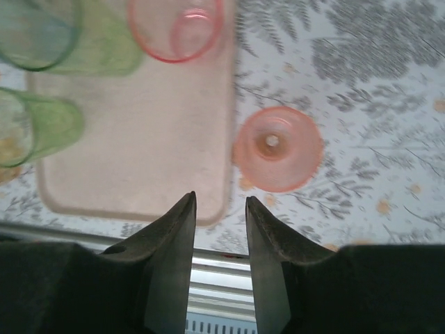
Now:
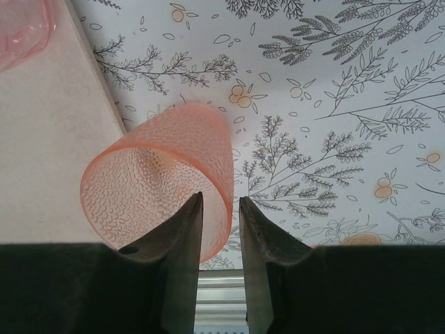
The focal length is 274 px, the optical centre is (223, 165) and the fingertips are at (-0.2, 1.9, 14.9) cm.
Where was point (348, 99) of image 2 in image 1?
[370, 139]
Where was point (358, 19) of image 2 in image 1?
[383, 97]
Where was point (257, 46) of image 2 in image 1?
[326, 96]
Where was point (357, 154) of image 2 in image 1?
[370, 176]
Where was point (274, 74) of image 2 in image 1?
[331, 114]
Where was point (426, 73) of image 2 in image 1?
[416, 135]
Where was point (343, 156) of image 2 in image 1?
[361, 175]
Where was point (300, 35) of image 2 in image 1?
[350, 96]
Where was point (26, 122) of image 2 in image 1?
[161, 103]
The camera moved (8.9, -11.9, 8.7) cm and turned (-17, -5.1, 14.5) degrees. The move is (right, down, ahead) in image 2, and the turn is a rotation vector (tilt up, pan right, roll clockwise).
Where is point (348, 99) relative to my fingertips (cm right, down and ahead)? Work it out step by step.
Match in image 1: (370, 139)
Lens distortion: small
With the camera's turn undone = (370, 139) rotated by (17, 5.1, -14.5) degrees = (396, 2)
Disparity in y = 2 - 99 = -97 px
Pixels from centre = 2 - 165 = -163 px
Depth = (focal length * move down - pixels from centre * move ahead) / disparity = (274 * (-11.9) - (-163) * 8.7) / (-97) = (-3260.6 - (-1418.1)) / (-97) = -1842.5 / (-97) = 19.0 cm
Right of the camera = (x - centre x) * depth / focal length = (348 - 223) * 19.0 / 274 = 8.7 cm
Down from the camera = (y - centre y) * depth / focal length = (99 - 165) * 19.0 / 274 = -4.6 cm
From the fingertips = (right, down, depth) - fingertips = (8.7, -4.6, 19.0) - (-0.2, 1.9, 14.9) = (8.9, -6.5, 4.1) cm
Would closing now pinch that exact spot? no
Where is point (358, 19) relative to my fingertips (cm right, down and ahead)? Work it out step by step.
Match in image 1: (383, 97)
Lens distortion: small
With the camera's turn undone = (383, 97) rotated by (17, 5.1, -14.5) degrees = (408, -60)
Disparity in y = -60 - 19 = -79 px
Pixels from centre = -60 - 165 = -225 px
Depth = (focal length * move down - pixels from centre * move ahead) / disparity = (274 * (-11.9) - (-225) * 8.7) / (-79) = (-3260.6 - (-1957.5)) / (-79) = -1303.1 / (-79) = 16.5 cm
Right of the camera = (x - centre x) * depth / focal length = (358 - 223) * 16.5 / 274 = 8.1 cm
Down from the camera = (y - centre y) * depth / focal length = (19 - 165) * 16.5 / 274 = -8.8 cm
From the fingertips = (right, down, depth) - fingertips = (8.1, -8.8, 16.5) - (-0.2, 1.9, 14.9) = (8.3, -10.7, 1.6) cm
Would closing now pinch that exact spot? no
